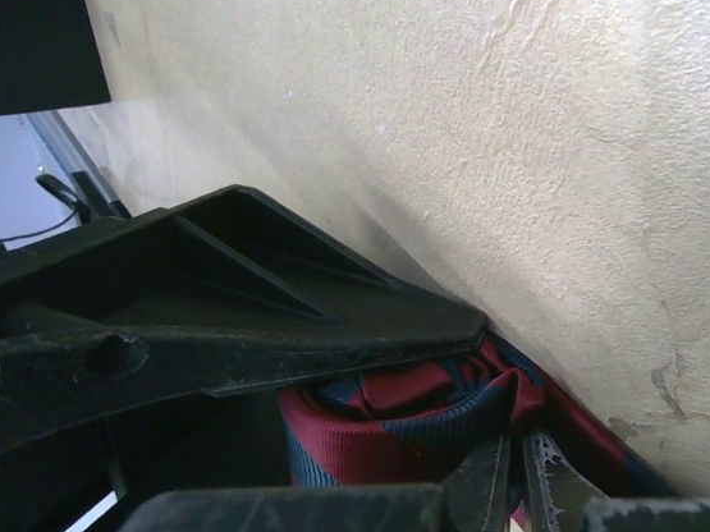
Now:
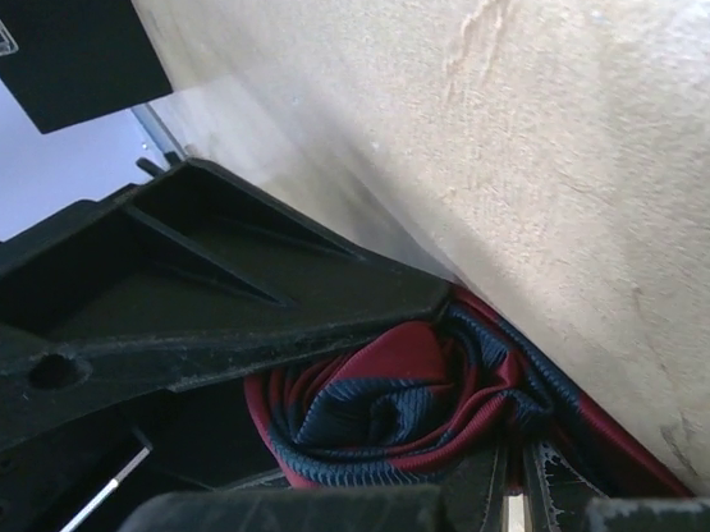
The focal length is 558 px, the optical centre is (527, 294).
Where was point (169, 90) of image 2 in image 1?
[106, 98]
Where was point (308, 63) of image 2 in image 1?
[318, 53]
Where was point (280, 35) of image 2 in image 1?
[289, 27]
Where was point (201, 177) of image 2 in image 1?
moved
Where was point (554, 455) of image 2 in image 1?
on the gripper
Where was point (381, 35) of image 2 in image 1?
[418, 18]
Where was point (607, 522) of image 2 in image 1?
on the gripper
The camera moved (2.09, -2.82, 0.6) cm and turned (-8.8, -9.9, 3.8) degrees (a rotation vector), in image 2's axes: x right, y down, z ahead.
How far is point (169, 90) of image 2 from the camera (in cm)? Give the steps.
In image 1: (106, 98)
Lens distortion: too large to triangulate
Estimated depth ≈ 35.9 cm
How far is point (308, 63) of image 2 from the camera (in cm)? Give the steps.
In image 1: (318, 53)
Lens distortion: small
Corrected for the turn = (318, 53) rotated by (8.8, 9.9, -3.8) degrees = (392, -28)
Disparity in y = -28 - 63 = -91 px
Pixels from centre = -28 - 294 = -322 px
Depth = (focal length · move down - pixels from centre · move ahead) / disparity = (558 · (-2.82) - (-322) · 0.6) / (-91) = (-1573.56 - (-193.2)) / (-91) = -1380.36 / (-91) = 15.2 cm
